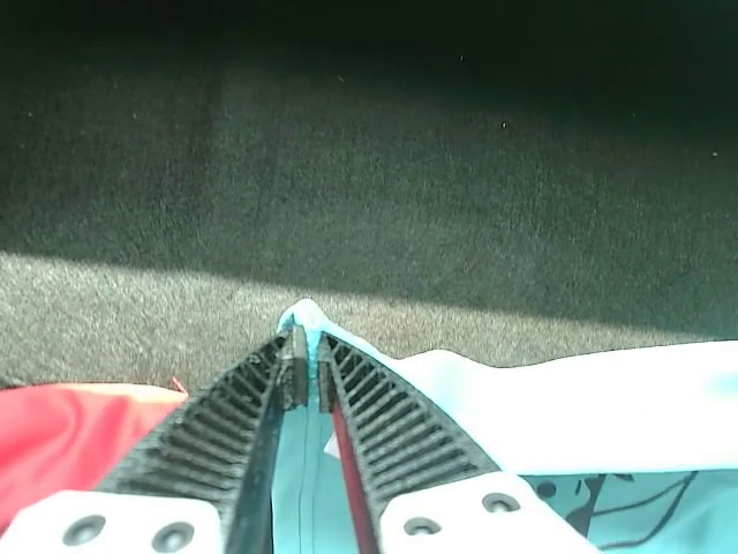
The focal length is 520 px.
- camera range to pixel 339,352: 121 mm
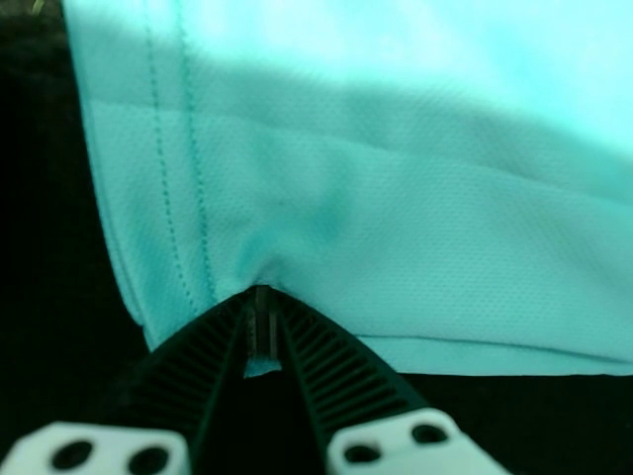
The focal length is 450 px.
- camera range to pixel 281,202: 119 mm
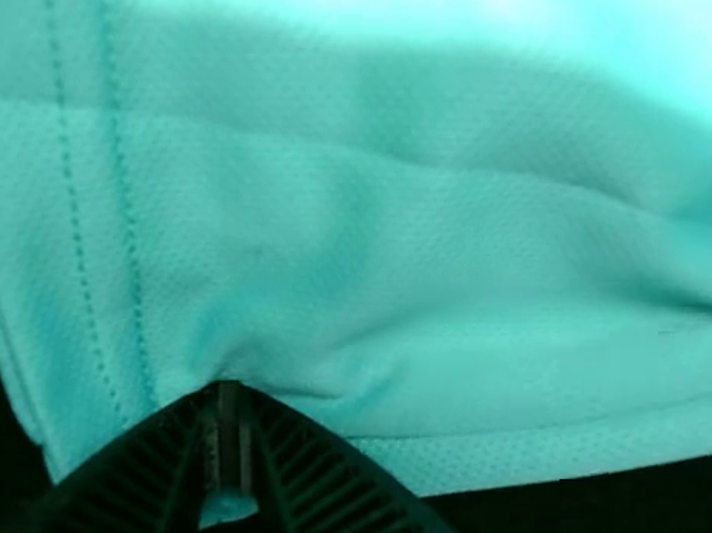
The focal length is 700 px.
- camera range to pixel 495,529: 144 mm
